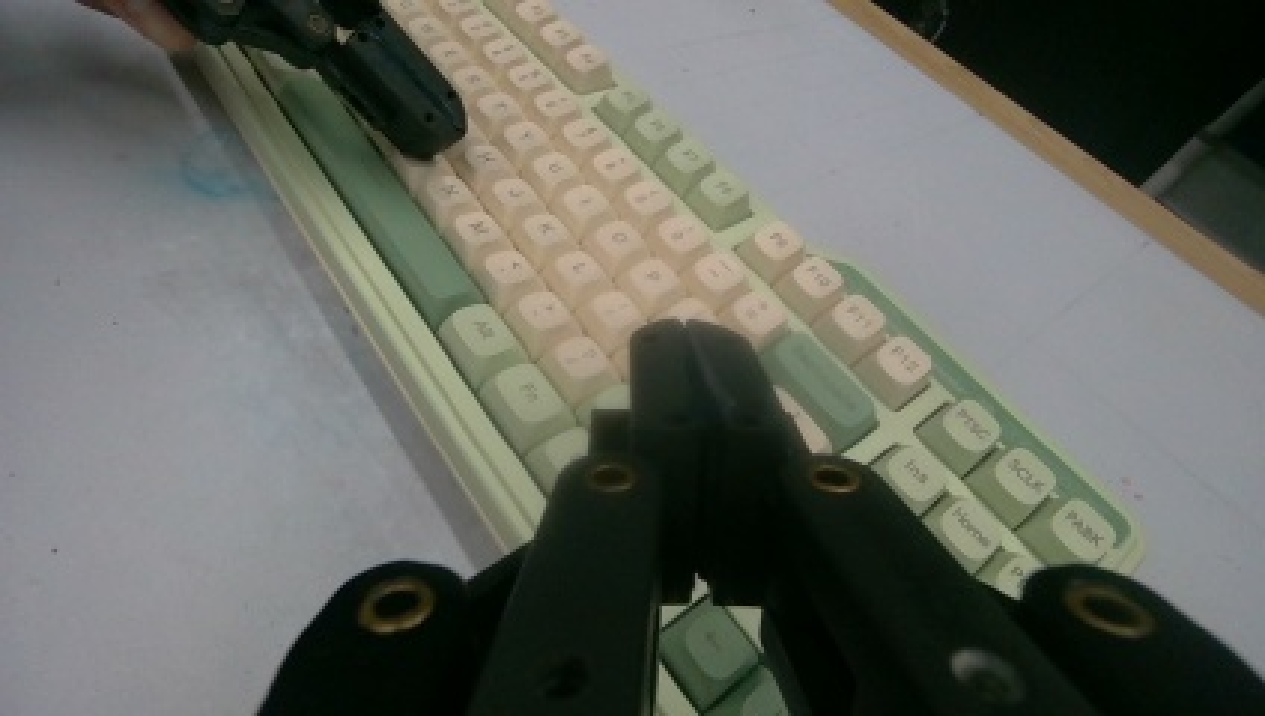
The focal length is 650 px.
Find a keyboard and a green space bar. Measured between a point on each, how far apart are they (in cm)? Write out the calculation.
Keyboard: pixel (577, 231), depth ≈ 21.5 cm
Green space bar: pixel (437, 284), depth ≈ 18.6 cm
Offset in the image plane ≈ 4.3 cm
Depth offset = 21.5 - 18.6 = 2.9 cm
Distance = √(offset in the image plane² + depth offset²) = √(4.3² + 2.9²) = 5.2 cm
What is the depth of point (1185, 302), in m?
0.33
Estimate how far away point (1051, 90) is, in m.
1.52
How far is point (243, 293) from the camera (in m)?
0.20
